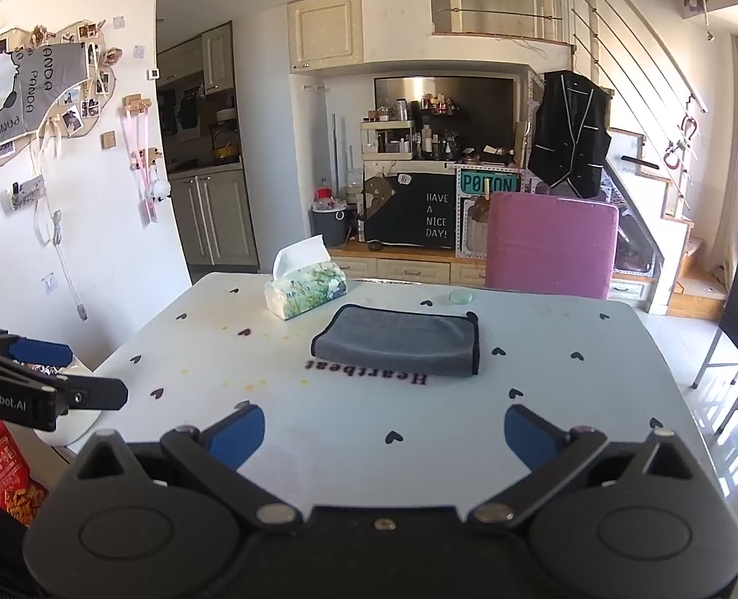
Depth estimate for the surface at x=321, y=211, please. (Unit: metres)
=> 2.482 m
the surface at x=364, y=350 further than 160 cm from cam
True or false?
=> false
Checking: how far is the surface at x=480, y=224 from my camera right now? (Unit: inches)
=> 84.4 in
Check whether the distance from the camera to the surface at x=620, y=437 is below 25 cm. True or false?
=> false
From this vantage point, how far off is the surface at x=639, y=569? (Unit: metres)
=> 0.033 m
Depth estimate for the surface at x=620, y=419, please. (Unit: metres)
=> 0.466 m
